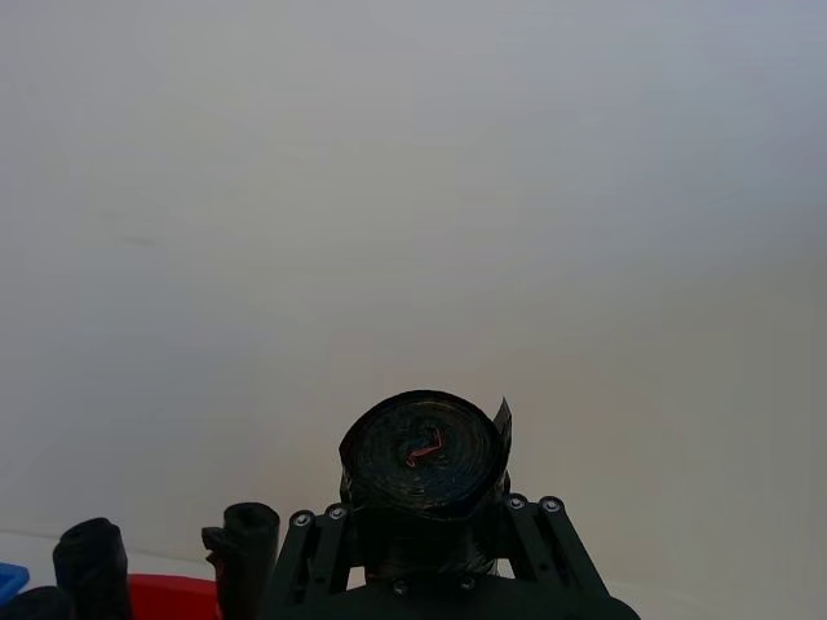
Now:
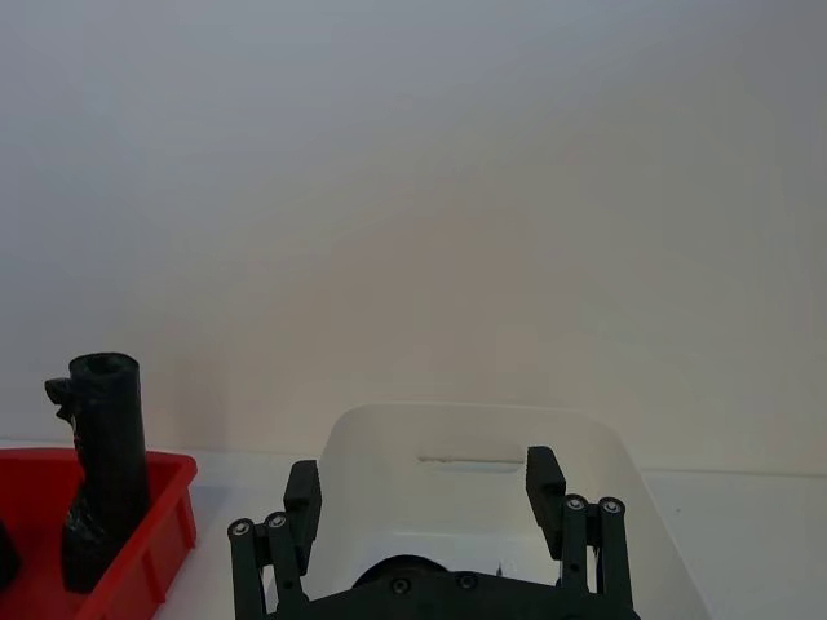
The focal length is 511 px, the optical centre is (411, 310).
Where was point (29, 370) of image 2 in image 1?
[157, 487]
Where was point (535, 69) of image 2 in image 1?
[643, 277]
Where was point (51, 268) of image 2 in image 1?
[194, 402]
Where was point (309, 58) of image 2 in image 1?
[443, 255]
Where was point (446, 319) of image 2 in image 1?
[545, 484]
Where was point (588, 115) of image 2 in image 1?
[691, 318]
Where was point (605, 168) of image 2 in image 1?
[706, 364]
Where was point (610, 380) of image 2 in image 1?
[708, 560]
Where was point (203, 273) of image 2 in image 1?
[326, 420]
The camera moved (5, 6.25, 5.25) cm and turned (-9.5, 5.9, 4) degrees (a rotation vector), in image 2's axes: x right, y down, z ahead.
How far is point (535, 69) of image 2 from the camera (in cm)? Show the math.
Match in image 1: (643, 277)
Lens distortion: small
With the camera's turn undone = (643, 277) rotated by (9.5, -5.9, -4) degrees = (582, 179)
Shift in y = 179 - 69 = 110 px
Pixels from centre = 179 - 310 = -131 px
Depth = (focal length · move down - pixels from centre · move ahead) / shift = (511 · 6.25 - (-131) · 5.25) / 110 = (3193.75 - (-687.75)) / 110 = 3881.5 / 110 = 35.3 cm
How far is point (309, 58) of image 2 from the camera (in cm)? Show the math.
Match in image 1: (443, 255)
Lens distortion: small
With the camera's turn undone = (443, 255) rotated by (9.5, -5.9, -4) degrees = (383, 167)
Shift in y = 167 - 58 = 109 px
Pixels from centre = 167 - 310 = -143 px
Depth = (focal length · move down - pixels from centre · move ahead) / shift = (511 · 6.25 - (-143) · 5.25) / 109 = (3193.75 - (-750.75)) / 109 = 3944.5 / 109 = 36.2 cm
